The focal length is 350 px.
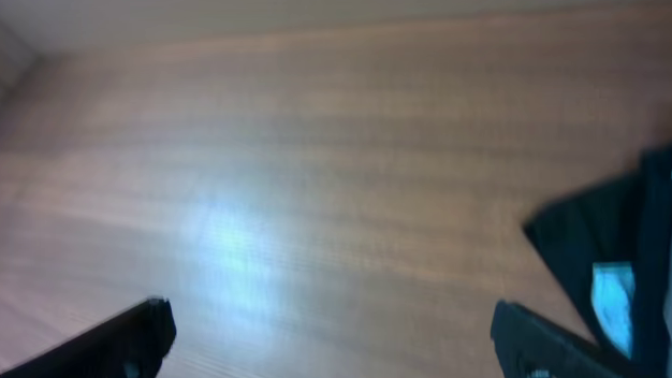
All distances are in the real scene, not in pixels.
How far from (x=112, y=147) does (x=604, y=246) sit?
0.69 m

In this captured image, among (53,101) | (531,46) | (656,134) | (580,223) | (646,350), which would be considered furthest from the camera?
(53,101)

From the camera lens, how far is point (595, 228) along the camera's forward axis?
1.046ft

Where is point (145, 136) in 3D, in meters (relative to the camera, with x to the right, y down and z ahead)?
(-0.315, -0.086, 0.570)

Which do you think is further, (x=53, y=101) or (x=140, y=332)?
(x=53, y=101)

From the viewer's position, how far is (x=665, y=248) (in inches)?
11.22

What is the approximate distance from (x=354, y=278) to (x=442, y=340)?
0.336ft

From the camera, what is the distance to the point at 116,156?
0.57 metres

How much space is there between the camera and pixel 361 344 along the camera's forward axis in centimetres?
33.6

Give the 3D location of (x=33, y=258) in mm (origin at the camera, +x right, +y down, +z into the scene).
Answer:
(-449, 103, 508)

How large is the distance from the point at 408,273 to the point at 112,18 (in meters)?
0.73

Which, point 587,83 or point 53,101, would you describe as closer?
point 587,83

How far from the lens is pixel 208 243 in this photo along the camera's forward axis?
1.437 feet

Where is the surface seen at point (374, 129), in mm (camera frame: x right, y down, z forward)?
(49, -77, 452)

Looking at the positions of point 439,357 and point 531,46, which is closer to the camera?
point 439,357

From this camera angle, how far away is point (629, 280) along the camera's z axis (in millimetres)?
287

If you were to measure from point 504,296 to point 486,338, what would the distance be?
4.2cm

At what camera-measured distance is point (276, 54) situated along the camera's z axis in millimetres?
578

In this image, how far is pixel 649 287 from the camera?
276 millimetres

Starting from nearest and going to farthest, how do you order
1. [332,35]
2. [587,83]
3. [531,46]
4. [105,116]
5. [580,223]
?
1. [580,223]
2. [587,83]
3. [531,46]
4. [332,35]
5. [105,116]

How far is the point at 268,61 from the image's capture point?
0.57m

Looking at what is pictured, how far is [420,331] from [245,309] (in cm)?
18.8

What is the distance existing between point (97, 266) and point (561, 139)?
0.60 meters
